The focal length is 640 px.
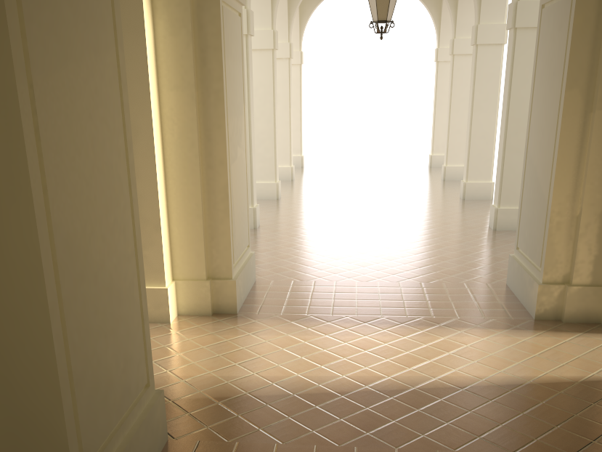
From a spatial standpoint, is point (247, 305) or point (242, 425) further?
point (247, 305)

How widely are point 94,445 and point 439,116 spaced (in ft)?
70.2

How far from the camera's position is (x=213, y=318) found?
7486mm

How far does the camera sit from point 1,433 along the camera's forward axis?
3.17 metres

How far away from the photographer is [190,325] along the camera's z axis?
7.27 metres

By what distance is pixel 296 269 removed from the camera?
9657mm

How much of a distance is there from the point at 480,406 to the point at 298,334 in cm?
233

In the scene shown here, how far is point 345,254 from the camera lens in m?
10.6

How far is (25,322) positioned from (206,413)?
2.41 meters

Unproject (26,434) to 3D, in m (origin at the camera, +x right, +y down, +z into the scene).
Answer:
(-1.43, 1.08, 3.16)

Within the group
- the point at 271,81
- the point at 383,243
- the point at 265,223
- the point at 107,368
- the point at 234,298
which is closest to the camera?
the point at 107,368

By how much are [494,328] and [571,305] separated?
940 millimetres

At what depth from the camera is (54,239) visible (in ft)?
10.2

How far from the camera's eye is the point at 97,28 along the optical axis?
3.73m

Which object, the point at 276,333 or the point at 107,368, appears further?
the point at 276,333

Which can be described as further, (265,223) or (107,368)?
(265,223)

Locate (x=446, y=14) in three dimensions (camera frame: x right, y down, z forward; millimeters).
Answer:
(4864, -6975, 22544)

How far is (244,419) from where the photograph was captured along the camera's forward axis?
5.02 meters

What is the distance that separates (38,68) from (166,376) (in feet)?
11.7

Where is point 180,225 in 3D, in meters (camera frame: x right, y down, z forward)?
(-1.40, 0.00, 7.45)

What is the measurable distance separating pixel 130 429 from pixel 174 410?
3.80 ft

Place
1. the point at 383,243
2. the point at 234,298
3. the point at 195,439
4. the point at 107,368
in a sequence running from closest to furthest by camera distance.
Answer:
the point at 107,368 → the point at 195,439 → the point at 234,298 → the point at 383,243

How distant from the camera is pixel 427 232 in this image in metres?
12.3
